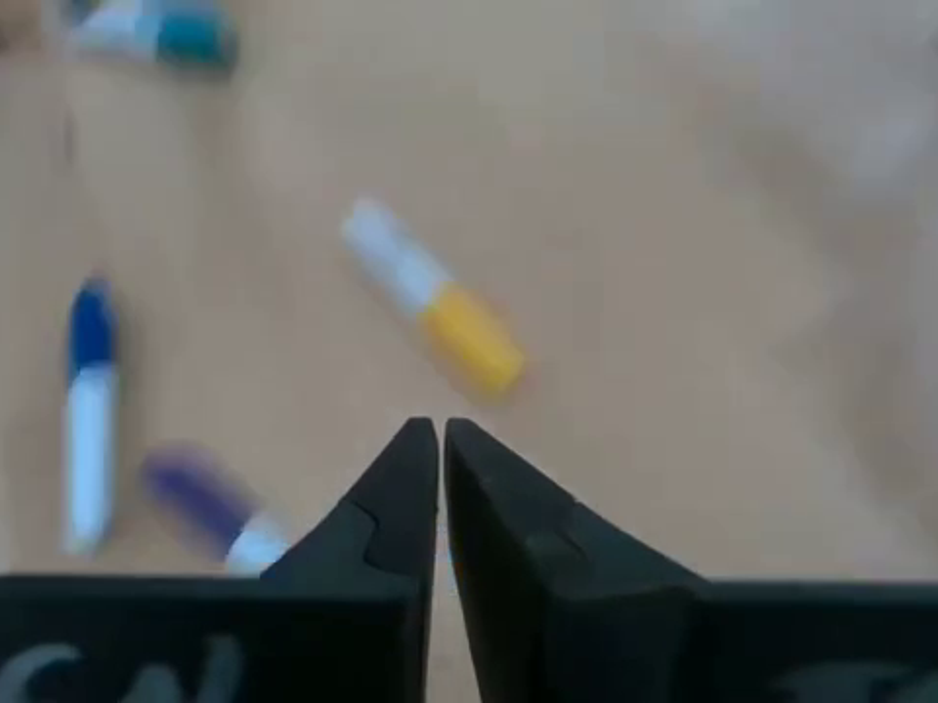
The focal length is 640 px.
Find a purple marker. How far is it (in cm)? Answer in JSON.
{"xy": [192, 487], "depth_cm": 18.0}
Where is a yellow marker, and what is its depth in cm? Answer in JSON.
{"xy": [469, 334], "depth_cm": 20.4}
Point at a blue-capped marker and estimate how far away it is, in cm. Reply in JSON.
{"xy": [92, 325], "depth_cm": 20.9}
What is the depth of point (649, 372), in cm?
20.8
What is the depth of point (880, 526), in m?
0.180
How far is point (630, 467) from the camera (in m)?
0.191
